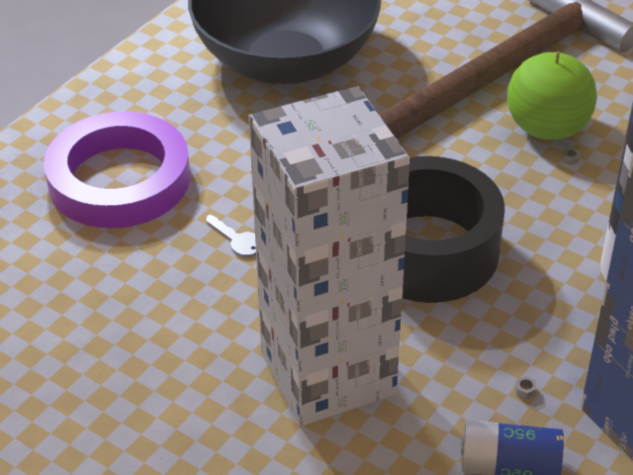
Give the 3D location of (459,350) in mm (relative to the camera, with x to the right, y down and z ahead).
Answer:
(99, 78, 925)

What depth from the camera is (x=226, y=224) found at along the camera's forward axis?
40.10 inches

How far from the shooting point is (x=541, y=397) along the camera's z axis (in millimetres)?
895

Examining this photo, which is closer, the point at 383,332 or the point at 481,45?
the point at 383,332

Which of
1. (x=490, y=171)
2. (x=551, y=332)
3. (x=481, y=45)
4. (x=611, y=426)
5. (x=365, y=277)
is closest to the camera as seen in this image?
(x=365, y=277)

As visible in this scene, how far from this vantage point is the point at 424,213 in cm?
102.1

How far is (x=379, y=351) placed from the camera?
859 mm

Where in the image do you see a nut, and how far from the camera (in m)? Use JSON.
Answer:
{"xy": [571, 156], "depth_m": 1.062}

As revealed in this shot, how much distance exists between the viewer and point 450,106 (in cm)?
110.7

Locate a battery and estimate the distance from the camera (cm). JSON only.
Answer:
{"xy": [511, 449], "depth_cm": 82.7}

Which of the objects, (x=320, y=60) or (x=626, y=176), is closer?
(x=626, y=176)

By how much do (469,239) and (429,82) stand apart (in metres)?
0.248

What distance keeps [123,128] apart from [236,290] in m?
0.188

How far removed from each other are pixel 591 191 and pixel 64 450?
0.452 meters

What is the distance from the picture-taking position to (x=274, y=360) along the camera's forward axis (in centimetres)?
89.5

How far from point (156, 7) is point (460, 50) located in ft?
5.698

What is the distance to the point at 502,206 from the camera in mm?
960

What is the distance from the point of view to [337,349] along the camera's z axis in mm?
840

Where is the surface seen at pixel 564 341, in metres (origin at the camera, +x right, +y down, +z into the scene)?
(0.172, 0.073, 0.930)
